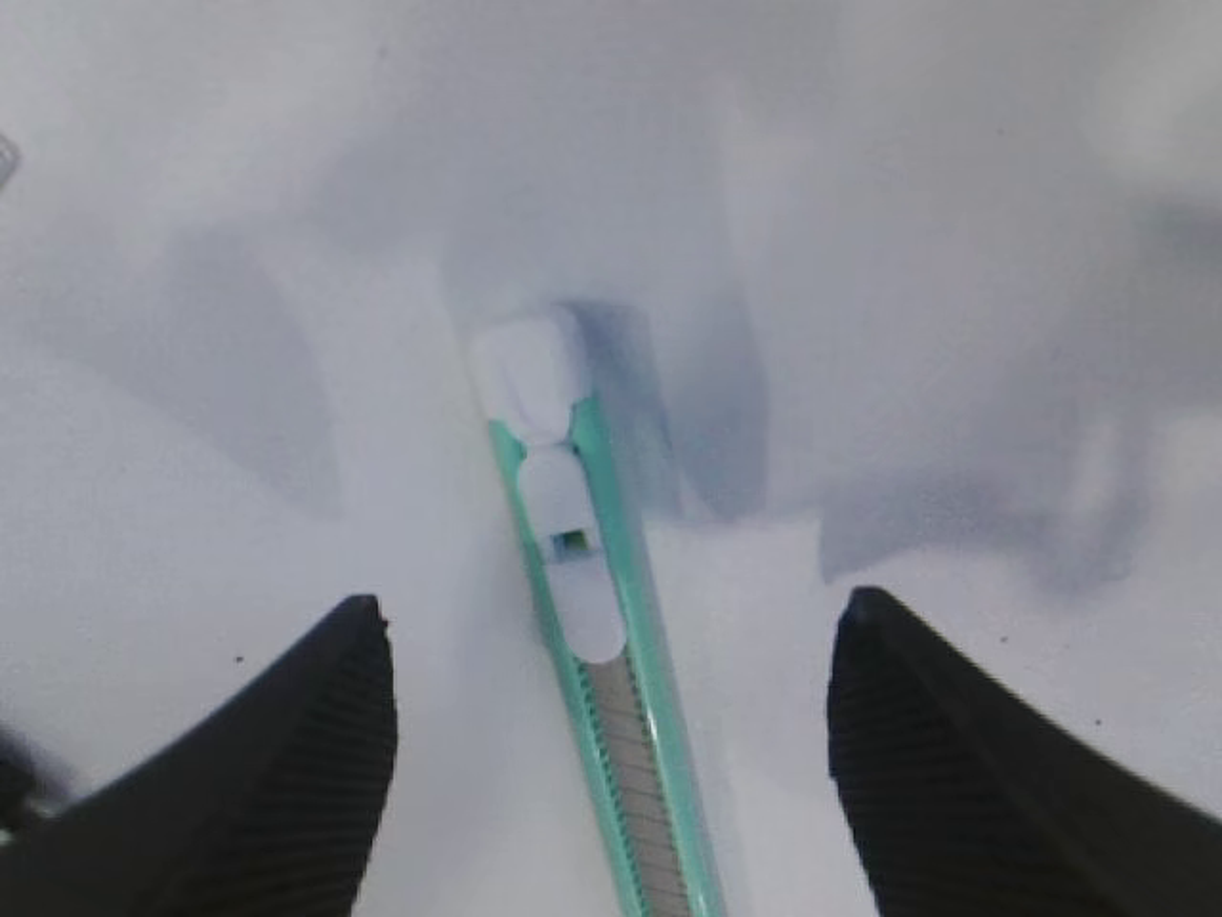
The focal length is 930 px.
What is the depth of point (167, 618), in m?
0.146
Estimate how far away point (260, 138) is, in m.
0.124
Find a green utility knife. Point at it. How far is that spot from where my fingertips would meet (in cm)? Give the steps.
Where the fingertips would meet: at (605, 618), depth: about 12.1 cm
Green utility knife: at (583, 549), depth: about 13.0 cm
Forward = object depth - fingertip depth = 13.0 - 12.1 = 0.9 cm
Right of the fingertips: about -0.3 cm
Down from the fingertips: about -0.8 cm
Distance = sqrt(forward^2 + right^2 + down^2) = sqrt(0.9^2 + (-0.3)^2 + (-0.8)^2) = 1.2 cm
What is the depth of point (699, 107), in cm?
12.3
